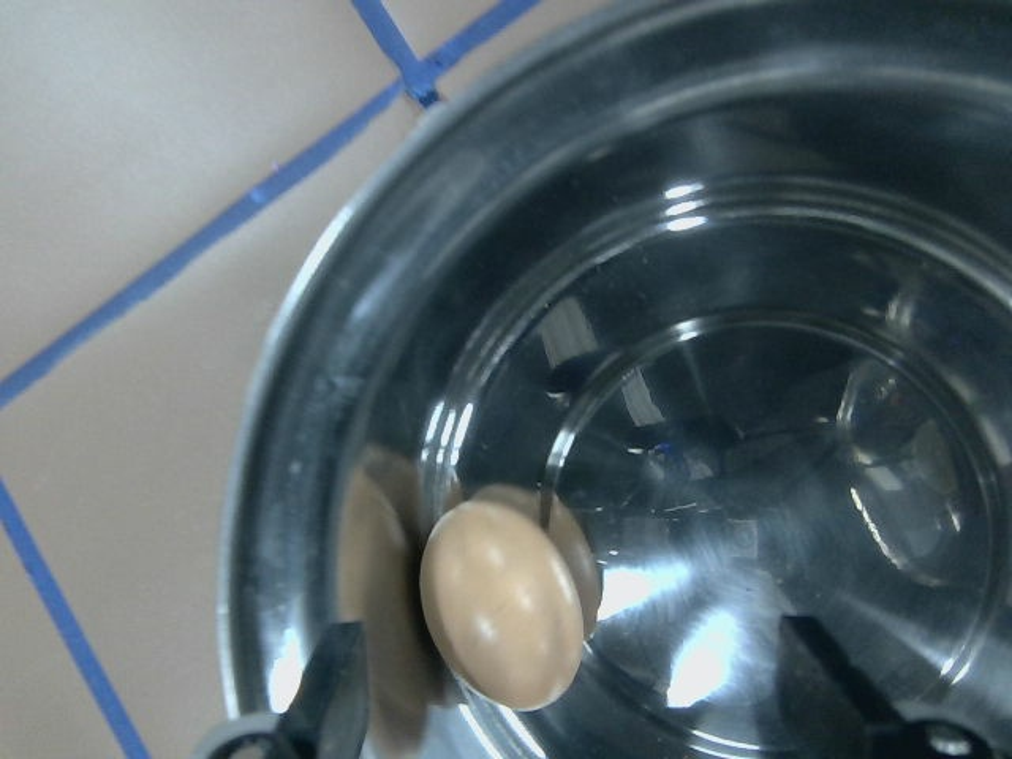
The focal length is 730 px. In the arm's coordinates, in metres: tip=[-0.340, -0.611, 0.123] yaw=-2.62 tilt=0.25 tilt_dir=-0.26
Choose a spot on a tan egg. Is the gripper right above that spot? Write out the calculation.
Tan egg: pixel (500, 604)
Going straight down, the gripper lands at: (590, 579)
Gap right in the image ~ -0.022 m
Gap up in the image ~ 0.000 m
Image right, in the arm's axes = (cos(yaw), sin(yaw)) = (cos(-2.62), sin(-2.62)) = (-0.867, -0.498)
Image up, in the arm's axes = (-sin(yaw), cos(yaw)) = (0.498, -0.867)
Move = gap right * image right + gap up * image up = -0.022 * (-0.867, -0.498) + 0.000 * (0.498, -0.867) = (0.019, 0.011) m
Target = tip + move = (-0.340, -0.611) + (0.019, 0.011) = (-0.321, -0.600) m
Distance to move = sqrt(0.019**2 + 0.011**2) = 0.022 m
Lined up (within 0.02 m)? 0.022 >= 0.02, so no
